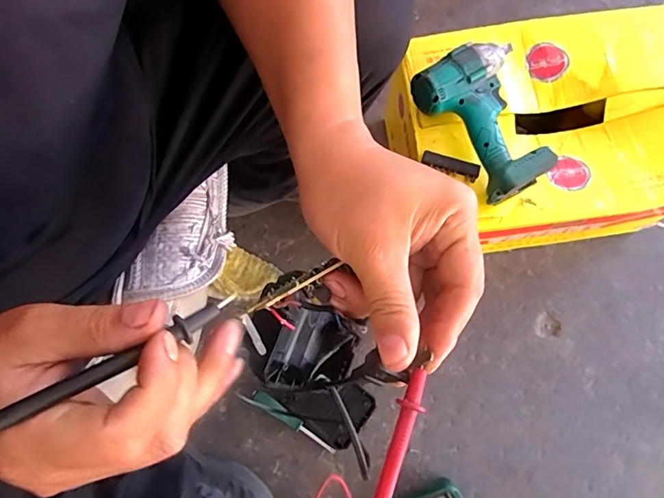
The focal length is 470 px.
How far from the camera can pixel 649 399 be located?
722mm

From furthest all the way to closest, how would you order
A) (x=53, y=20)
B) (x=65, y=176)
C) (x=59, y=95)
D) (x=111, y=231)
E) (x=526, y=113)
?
(x=526, y=113), (x=111, y=231), (x=65, y=176), (x=59, y=95), (x=53, y=20)

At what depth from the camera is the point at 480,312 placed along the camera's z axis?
75.1 centimetres

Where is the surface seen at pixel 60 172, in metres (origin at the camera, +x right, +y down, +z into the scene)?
(-0.156, -0.044, 0.269)

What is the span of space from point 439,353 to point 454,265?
0.143ft

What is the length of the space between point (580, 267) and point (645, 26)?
360 millimetres

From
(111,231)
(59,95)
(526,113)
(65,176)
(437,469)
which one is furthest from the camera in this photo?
(437,469)

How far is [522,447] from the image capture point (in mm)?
712

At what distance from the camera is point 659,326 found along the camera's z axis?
0.749 meters

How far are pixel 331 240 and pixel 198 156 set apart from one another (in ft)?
0.775

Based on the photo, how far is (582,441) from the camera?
0.712 metres

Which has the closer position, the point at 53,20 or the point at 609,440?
the point at 53,20

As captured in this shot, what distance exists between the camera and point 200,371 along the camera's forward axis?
0.716 feet

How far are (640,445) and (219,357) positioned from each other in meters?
0.756

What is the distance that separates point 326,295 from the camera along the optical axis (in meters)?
0.249

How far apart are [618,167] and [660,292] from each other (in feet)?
0.956

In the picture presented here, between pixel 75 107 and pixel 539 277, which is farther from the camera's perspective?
pixel 539 277

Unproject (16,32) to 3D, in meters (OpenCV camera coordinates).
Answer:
(-0.139, -0.095, 0.205)

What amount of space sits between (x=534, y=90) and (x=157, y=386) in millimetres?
624

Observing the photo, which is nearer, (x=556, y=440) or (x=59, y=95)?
(x=59, y=95)

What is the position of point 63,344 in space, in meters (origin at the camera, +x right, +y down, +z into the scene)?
(-0.114, 0.041, 0.199)

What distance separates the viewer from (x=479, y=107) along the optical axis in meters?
0.567

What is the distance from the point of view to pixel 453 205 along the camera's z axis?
0.229 metres
